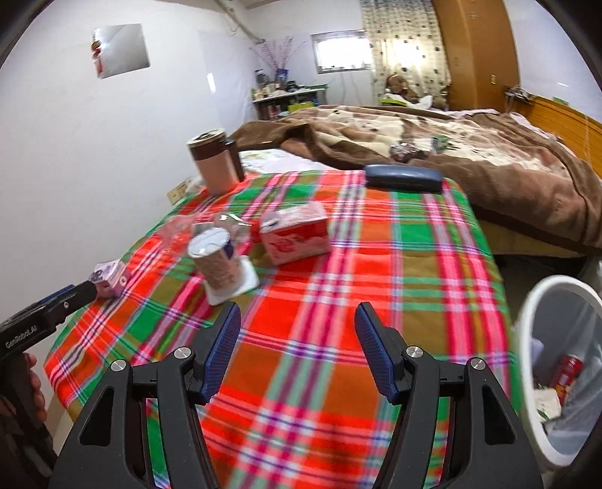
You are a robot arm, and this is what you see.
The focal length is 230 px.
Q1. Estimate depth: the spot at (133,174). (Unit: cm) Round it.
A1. About 103 cm

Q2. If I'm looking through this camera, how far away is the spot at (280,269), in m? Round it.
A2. About 0.26 m

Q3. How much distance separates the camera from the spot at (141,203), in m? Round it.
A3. About 1.12 m

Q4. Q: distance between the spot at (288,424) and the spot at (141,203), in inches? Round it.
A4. About 55 in

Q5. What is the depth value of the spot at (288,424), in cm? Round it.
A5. About 13 cm

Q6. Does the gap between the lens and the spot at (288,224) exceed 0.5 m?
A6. No

